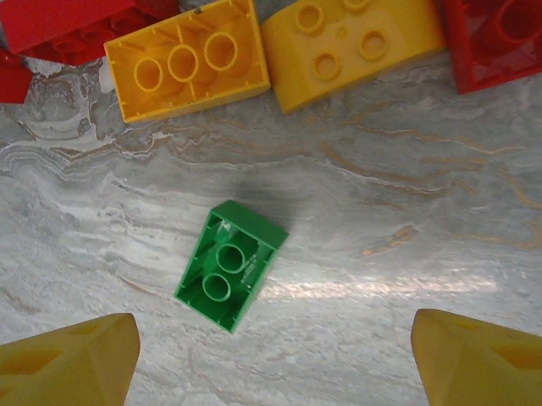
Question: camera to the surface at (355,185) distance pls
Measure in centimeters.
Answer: 13.7

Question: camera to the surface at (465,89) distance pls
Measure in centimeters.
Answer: 10.7

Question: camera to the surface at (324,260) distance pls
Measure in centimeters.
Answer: 14.9

